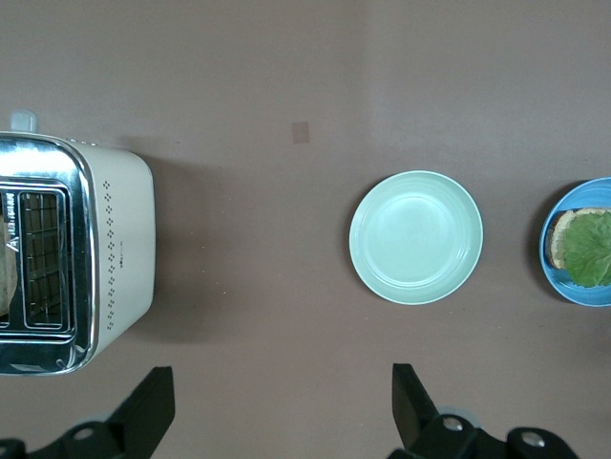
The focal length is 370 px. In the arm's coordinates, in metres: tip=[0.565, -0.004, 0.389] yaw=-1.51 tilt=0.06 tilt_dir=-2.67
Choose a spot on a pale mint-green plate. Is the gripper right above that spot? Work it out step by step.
Pale mint-green plate: pixel (416, 231)
Where the gripper would land: (295, 236)
Gap right in the image ~ 0.183 m
Gap up in the image ~ 0.005 m
Image right, in the arm's axes = (cos(yaw), sin(yaw)) = (cos(-1.51), sin(-1.51)) = (0.061, -0.998)
Image up, in the arm's axes = (-sin(yaw), cos(yaw)) = (0.998, 0.061)
Move = gap right * image right + gap up * image up = 0.183 * (0.061, -0.998) + 0.005 * (0.998, 0.061) = (0.016, -0.182) m
Goal = tip + move = (0.565, -0.004) + (0.016, -0.182) = (0.581, -0.186) m
Distance to move = sqrt(0.016**2 + (-0.182)**2) = 0.183 m
Lined up (within 0.02 m)? 0.183 >= 0.02, so no
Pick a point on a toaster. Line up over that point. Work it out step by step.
Toaster: pixel (77, 215)
Where the gripper would land: (295, 236)
Gap right in the image ~ -0.211 m
Gap up in the image ~ 0.055 m
Image right, in the arm's axes = (cos(yaw), sin(yaw)) = (cos(-1.51), sin(-1.51)) = (0.061, -0.998)
Image up, in the arm's axes = (-sin(yaw), cos(yaw)) = (0.998, 0.061)
Move = gap right * image right + gap up * image up = -0.211 * (0.061, -0.998) + 0.055 * (0.998, 0.061) = (0.042, 0.214) m
Goal = tip + move = (0.565, -0.004) + (0.042, 0.214) = (0.607, 0.210) m
Distance to move = sqrt(0.042**2 + 0.214**2) = 0.218 m
Lined up before the move (within 0.02 m)? 0.218 >= 0.02, so no
